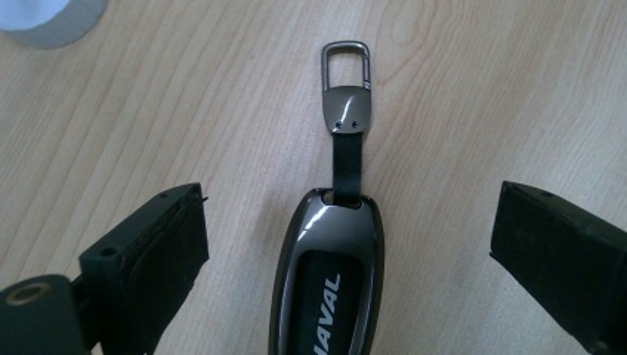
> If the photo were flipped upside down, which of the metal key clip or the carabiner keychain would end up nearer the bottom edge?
the metal key clip
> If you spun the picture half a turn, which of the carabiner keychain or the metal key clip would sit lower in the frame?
the metal key clip
